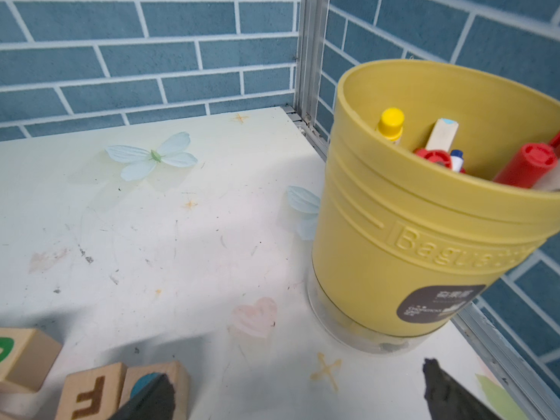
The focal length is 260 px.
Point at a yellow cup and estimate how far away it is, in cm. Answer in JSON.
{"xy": [437, 244], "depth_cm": 10.0}
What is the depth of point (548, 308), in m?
0.221
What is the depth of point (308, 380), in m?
0.185
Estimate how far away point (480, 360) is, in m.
0.204
